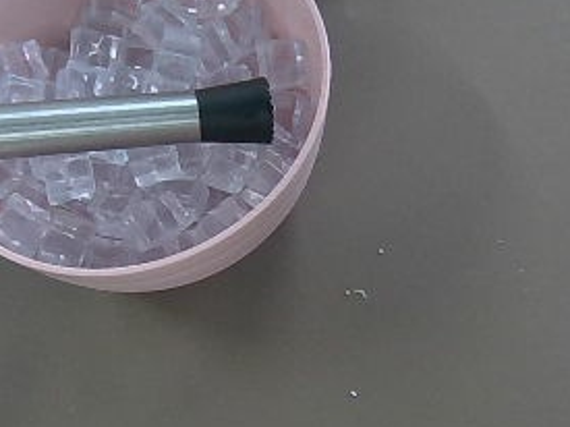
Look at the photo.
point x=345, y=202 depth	53 centimeters.
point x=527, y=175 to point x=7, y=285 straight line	29 centimeters.
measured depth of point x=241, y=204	49 centimeters.
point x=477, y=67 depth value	56 centimeters.
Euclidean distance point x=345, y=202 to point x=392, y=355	9 centimeters.
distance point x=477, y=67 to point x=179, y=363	24 centimeters.
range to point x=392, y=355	49 centimeters.
